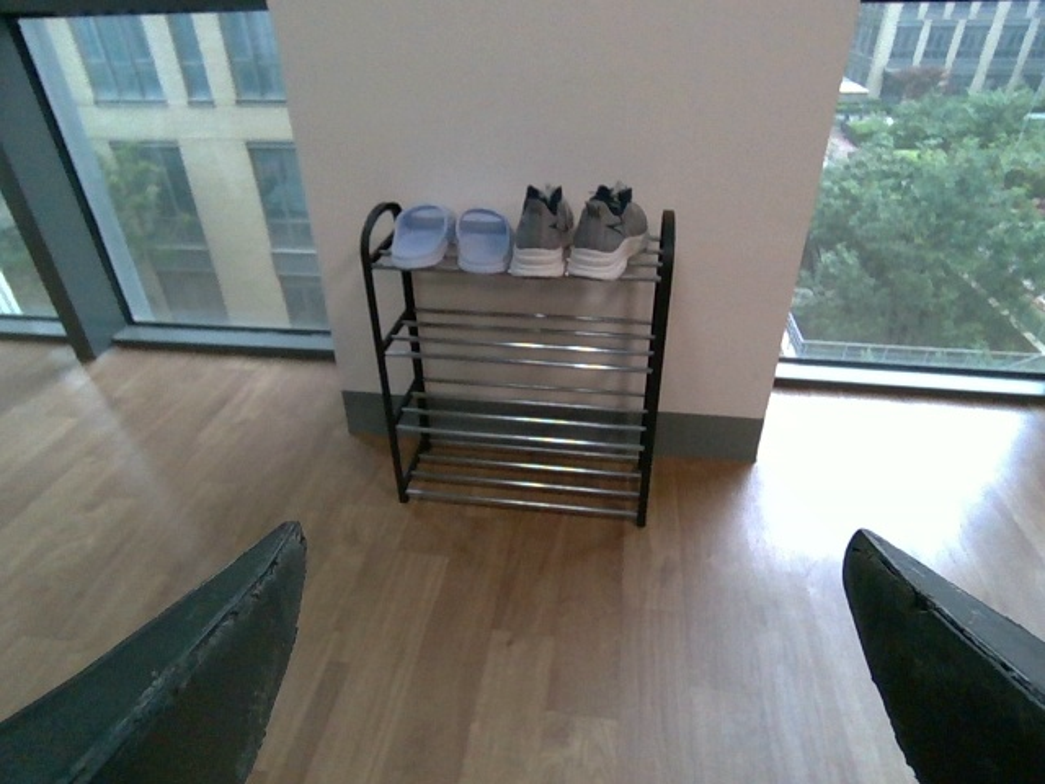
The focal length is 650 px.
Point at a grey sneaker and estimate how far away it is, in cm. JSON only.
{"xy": [614, 227], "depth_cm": 99.6}
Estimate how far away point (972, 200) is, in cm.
137.1
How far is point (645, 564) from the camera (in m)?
1.122
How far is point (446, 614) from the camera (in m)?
1.048
